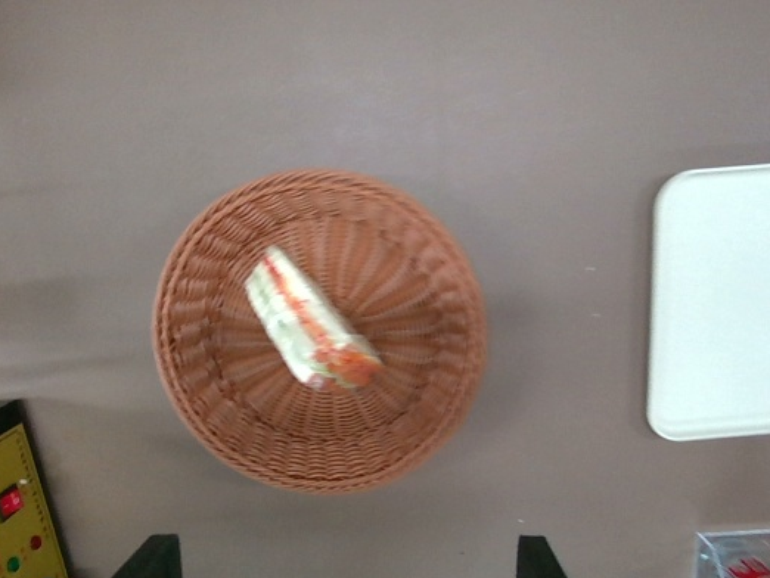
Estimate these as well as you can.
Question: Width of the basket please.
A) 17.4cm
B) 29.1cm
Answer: B

